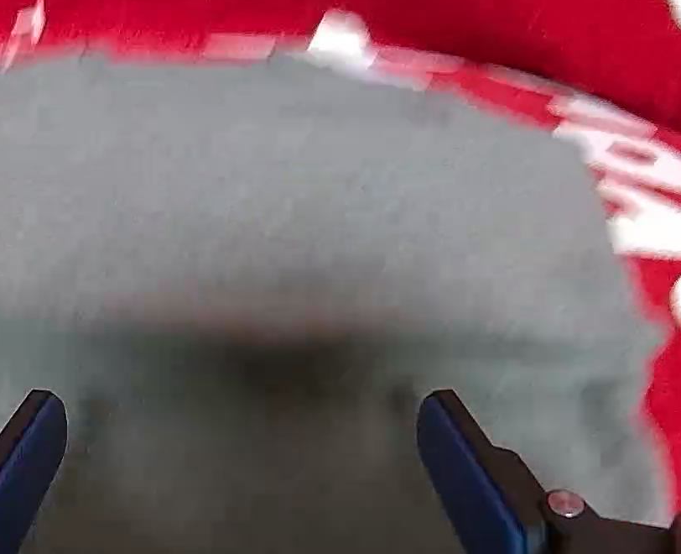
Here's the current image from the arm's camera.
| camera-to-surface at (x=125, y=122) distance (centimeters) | 23 |
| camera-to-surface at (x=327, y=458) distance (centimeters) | 13 |
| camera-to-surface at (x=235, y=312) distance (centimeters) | 16 |
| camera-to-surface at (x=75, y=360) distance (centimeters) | 14 |
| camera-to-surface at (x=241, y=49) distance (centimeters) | 33 |
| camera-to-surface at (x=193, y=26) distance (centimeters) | 34 |
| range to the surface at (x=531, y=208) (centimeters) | 21 |
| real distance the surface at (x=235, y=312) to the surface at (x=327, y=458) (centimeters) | 5 |
